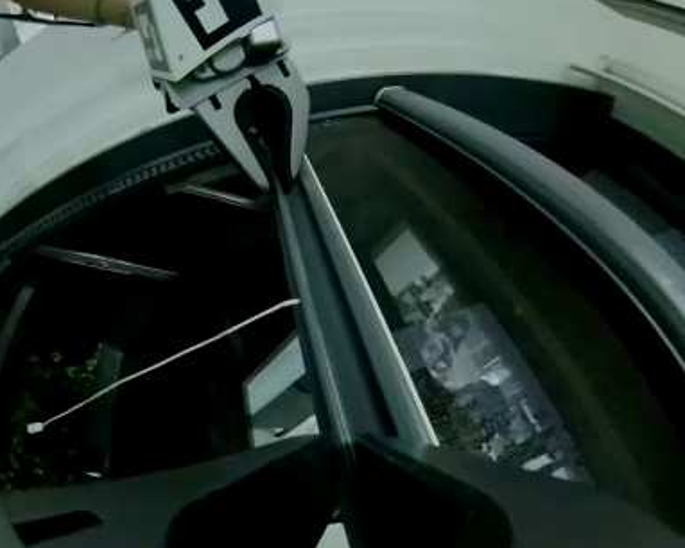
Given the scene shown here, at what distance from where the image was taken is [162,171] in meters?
0.345

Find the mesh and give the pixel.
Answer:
[476,360]

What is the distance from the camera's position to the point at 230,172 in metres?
0.404

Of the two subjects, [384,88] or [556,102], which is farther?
[556,102]

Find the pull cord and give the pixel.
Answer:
[162, 360]

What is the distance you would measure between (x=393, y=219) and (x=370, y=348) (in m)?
0.117

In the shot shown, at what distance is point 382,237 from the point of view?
0.638ft

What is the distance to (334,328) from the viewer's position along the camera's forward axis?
134mm

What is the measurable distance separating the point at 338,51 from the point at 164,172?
32.3 centimetres

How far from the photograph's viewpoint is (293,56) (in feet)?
1.182

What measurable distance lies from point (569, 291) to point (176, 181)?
1.621ft

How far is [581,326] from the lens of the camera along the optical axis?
134 mm

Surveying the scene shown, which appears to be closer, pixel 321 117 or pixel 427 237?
pixel 427 237

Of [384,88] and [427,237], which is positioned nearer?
[427,237]

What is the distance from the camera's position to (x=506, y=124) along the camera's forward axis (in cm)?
49.2

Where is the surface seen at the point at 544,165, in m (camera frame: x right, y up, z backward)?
(0.156, 0.088, -0.178)

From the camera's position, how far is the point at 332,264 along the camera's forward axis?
0.156m

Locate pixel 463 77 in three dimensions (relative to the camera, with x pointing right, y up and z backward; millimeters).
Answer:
(215, 359, -416)

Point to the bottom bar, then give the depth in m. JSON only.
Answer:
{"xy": [327, 319], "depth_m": 0.137}

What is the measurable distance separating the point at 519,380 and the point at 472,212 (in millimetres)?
135
